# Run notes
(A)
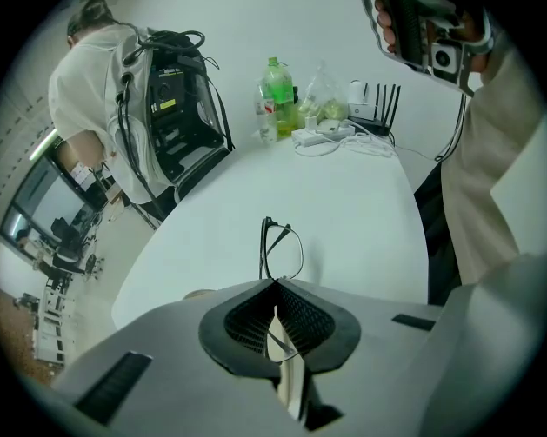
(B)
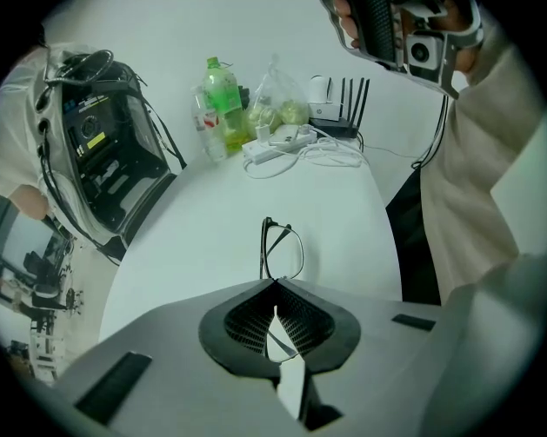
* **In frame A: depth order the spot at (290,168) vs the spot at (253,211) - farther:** The spot at (290,168)
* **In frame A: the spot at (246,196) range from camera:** 30.2 centimeters
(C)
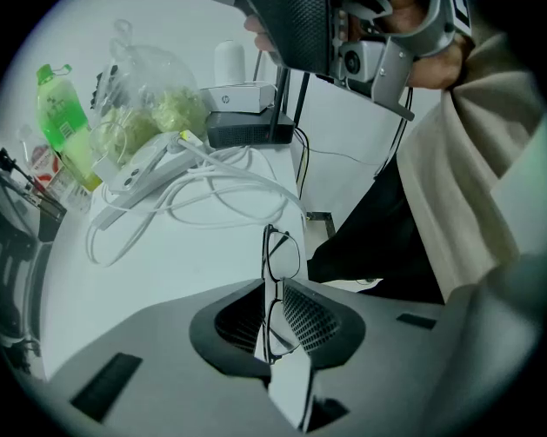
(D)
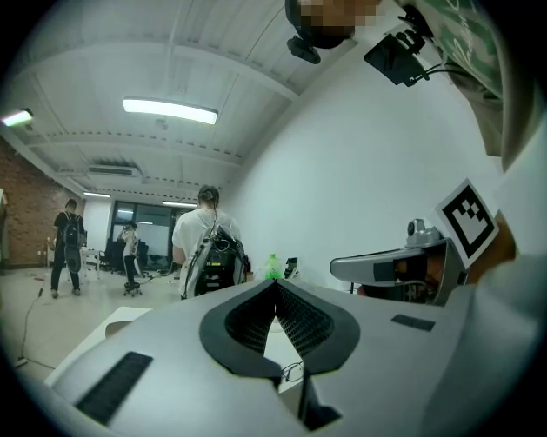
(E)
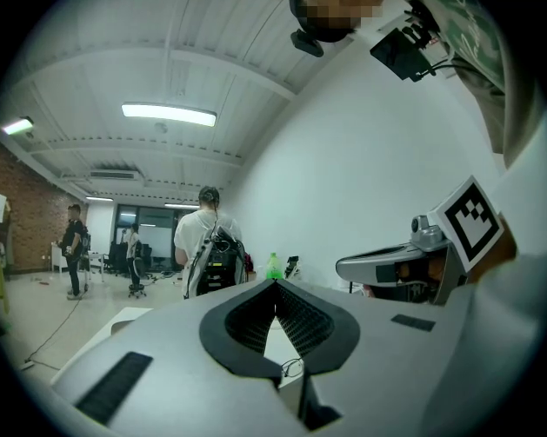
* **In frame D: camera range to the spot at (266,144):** 182.2 centimeters
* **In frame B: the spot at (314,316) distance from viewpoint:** 6.3 centimeters
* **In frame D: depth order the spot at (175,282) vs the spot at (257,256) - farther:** The spot at (175,282)
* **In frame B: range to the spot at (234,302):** 6.7 centimeters
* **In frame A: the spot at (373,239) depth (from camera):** 19.4 centimeters
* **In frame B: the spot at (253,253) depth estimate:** 21.8 centimeters
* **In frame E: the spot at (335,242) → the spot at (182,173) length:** 368.2 centimeters
